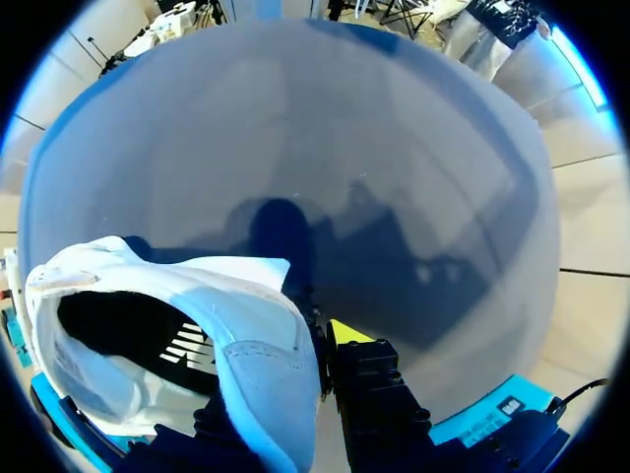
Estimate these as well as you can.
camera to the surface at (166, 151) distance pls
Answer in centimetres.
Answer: Depth: 15.9 cm.
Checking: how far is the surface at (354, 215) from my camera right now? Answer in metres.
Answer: Depth: 0.177 m.
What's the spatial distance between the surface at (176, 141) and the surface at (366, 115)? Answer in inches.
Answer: Roughly 7.7 in.
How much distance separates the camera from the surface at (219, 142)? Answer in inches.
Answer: 6.5 in.
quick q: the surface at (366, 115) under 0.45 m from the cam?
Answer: yes
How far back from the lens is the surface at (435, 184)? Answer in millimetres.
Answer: Its depth is about 187 mm.
